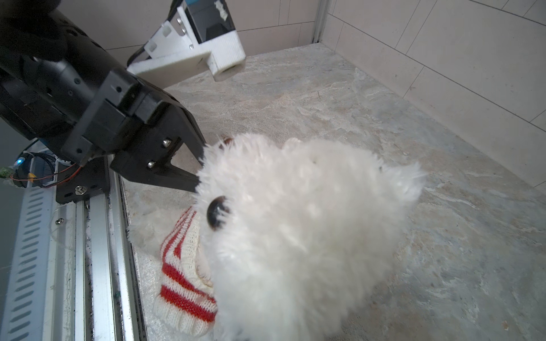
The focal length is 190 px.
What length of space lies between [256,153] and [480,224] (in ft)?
1.49

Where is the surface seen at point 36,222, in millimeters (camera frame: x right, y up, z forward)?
(-343, -53, 290)

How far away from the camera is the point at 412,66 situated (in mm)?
523

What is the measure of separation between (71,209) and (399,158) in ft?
1.99

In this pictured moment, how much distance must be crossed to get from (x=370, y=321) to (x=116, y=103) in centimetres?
33.8

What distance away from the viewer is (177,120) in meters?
0.15

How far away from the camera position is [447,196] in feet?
1.19

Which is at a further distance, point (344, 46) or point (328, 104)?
point (344, 46)

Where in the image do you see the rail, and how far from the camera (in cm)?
(97, 236), 28.6 cm

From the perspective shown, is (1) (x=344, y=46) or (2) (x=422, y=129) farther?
(1) (x=344, y=46)

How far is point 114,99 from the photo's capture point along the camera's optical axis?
12.1 cm

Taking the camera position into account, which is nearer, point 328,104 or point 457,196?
point 457,196

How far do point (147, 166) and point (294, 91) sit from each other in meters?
0.47

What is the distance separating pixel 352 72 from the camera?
1.981ft

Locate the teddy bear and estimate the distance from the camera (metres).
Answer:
(295, 221), 0.071 metres

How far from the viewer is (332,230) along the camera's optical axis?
0.237ft

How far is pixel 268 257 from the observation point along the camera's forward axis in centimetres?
6.7

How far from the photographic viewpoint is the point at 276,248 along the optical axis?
0.224 ft

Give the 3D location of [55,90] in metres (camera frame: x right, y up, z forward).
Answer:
(-0.144, 0.061, 0.134)
